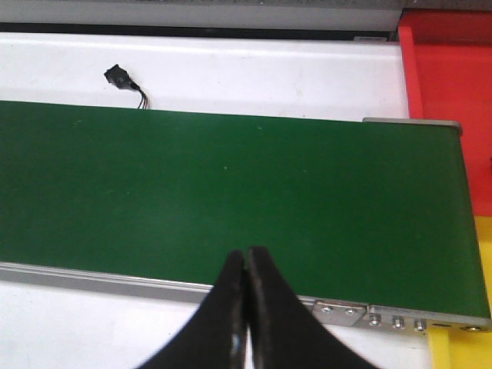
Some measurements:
lens-to-red tray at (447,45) distance (cm) = 43.7
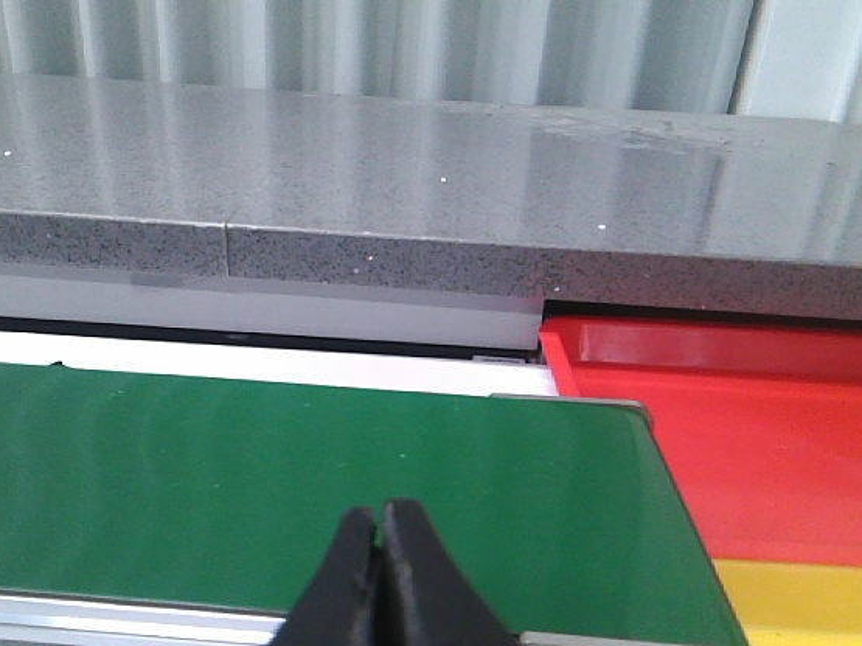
lens-to-yellow tray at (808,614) distance (cm) = 33.6
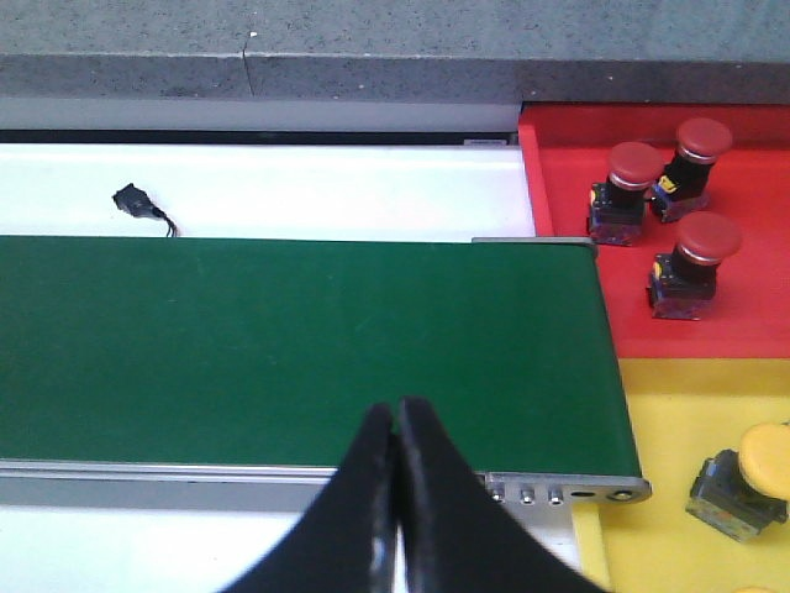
lens-to-red button at (709,235) distance (cm) = 37.9
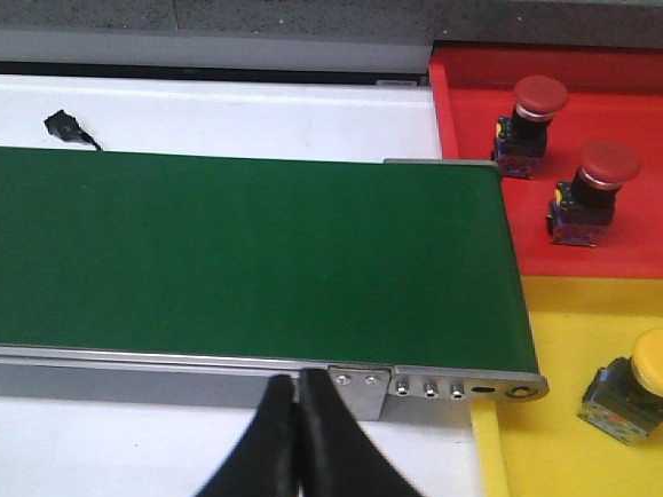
lens-to-yellow tray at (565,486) distance (cm) = 32.3
